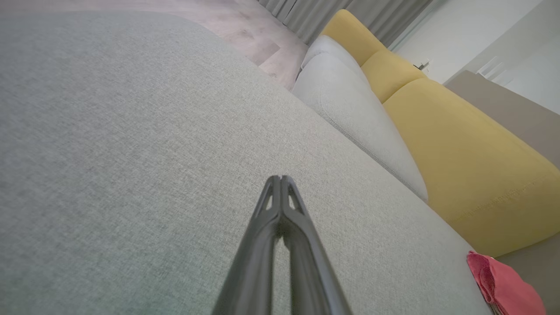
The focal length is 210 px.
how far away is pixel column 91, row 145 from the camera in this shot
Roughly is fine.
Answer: 5 in, roughly.
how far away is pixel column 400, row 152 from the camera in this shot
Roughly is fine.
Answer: 30 in, roughly.
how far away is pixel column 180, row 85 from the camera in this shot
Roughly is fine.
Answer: 9 in, roughly.
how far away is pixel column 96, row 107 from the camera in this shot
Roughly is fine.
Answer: 6 in, roughly.
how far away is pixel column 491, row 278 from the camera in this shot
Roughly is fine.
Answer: 15 in, roughly.
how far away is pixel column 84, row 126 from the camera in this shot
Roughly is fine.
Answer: 6 in, roughly.
